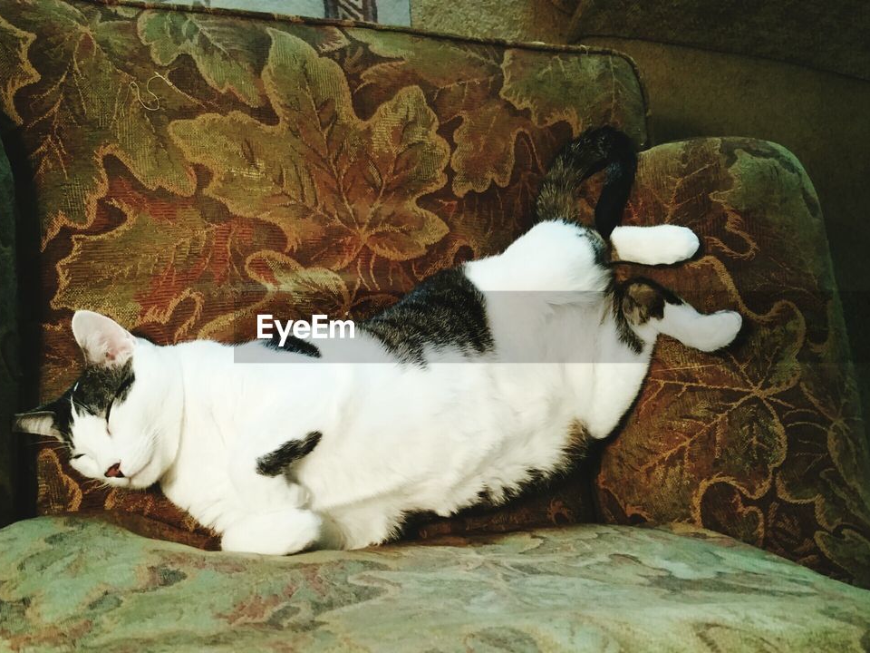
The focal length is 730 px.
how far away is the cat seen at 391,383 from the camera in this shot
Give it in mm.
about 620 millimeters
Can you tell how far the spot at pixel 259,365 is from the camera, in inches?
about 24.0 inches
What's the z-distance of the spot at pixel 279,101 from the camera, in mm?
about 677 millimeters
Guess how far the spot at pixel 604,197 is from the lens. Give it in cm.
about 69.1 centimeters
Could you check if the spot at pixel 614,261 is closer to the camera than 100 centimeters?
yes
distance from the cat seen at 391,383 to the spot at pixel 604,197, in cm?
about 27.1 centimeters
